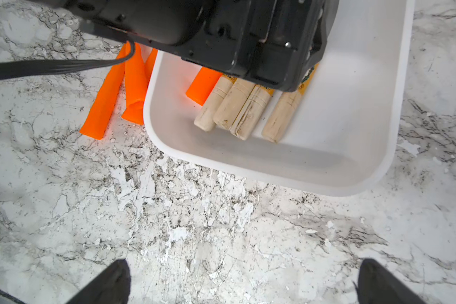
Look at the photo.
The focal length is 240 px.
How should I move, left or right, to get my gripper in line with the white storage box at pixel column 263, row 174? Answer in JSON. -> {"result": "right"}
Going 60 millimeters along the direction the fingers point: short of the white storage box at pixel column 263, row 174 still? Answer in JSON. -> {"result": true}
